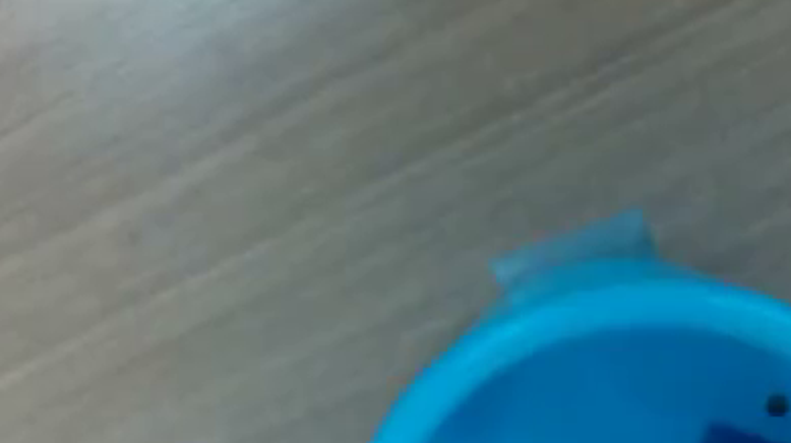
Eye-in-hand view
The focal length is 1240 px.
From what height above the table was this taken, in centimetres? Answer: 25.7 centimeters
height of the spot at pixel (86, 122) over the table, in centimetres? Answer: 0.0 centimeters
